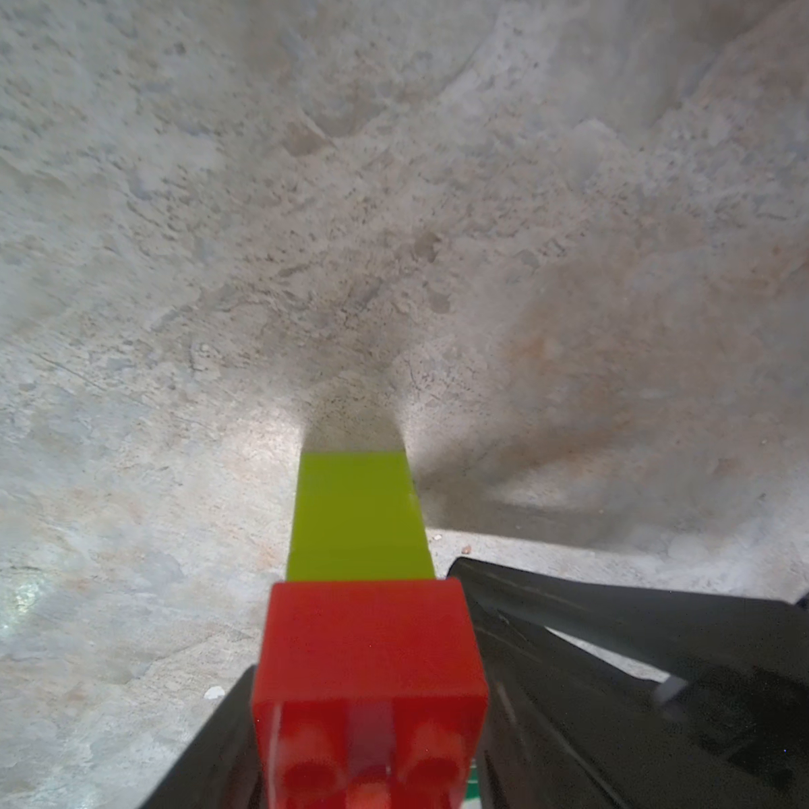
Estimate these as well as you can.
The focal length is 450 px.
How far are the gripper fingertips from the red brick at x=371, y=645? I'd put it at 35 millimetres.
